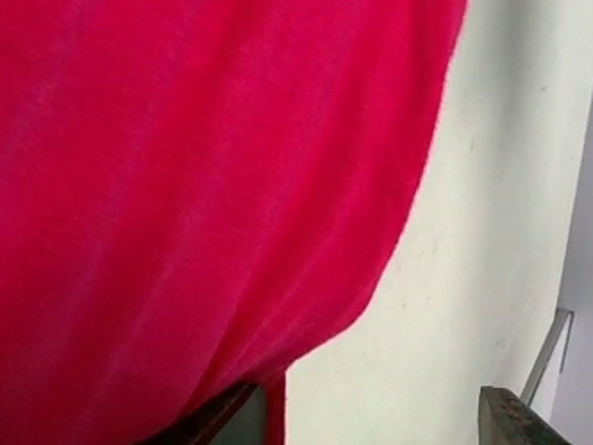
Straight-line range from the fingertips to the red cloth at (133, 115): 79 mm.
